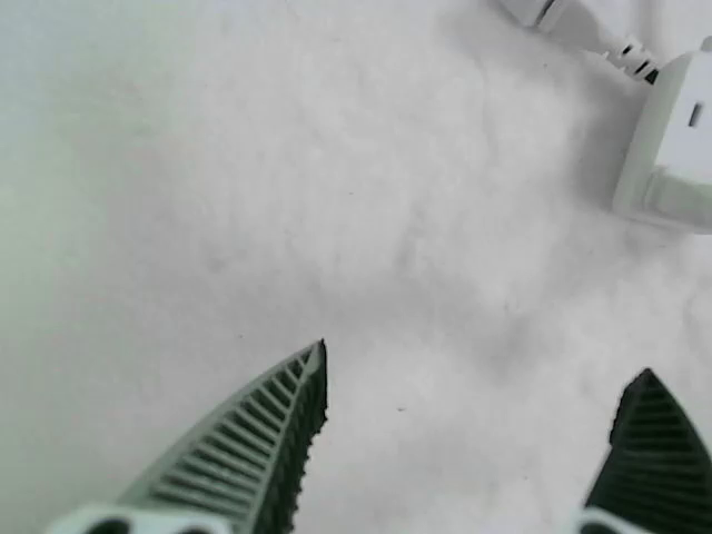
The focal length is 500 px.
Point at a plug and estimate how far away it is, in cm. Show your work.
Position in the image: (663, 189)
Edge pixels: (662, 69), (662, 225)
Size in the image = 225 - 69 = 156 px
Physical size ≈ 4.6 cm
Distance = focal length * physical size / size in the image = 500 * 4.6 / 156 = 14.7 cm
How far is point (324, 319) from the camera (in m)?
0.172
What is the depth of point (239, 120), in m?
0.184
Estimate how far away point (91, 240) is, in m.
0.186
